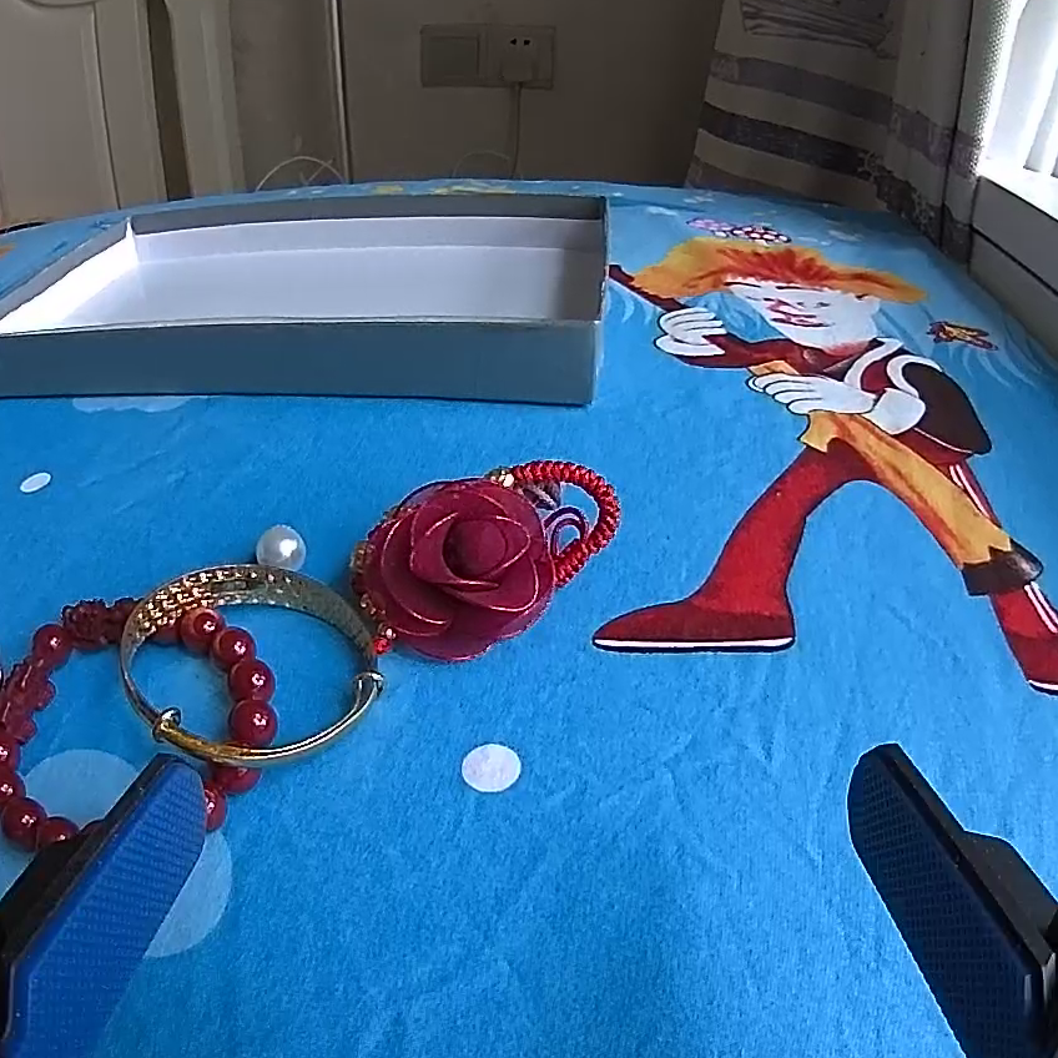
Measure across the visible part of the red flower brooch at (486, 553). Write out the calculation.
Actual span ≈ 4.1 cm
Edge pixels: (450, 480), (524, 629)
Span in the image = √((524 - 450)² + (629 - 480)²) = 166 px
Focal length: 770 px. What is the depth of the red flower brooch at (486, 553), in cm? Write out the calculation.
Distance = focal length · actual span / span in the image = 770 · 4.1 / 166 = 19.0 cm
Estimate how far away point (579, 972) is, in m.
0.128
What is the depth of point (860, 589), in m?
0.205
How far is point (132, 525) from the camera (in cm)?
22.4
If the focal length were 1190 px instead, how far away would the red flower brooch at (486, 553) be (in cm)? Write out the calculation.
Distance = focal length · actual span / span in the image = 1190 · 4.1 / 166 = 29.4 cm
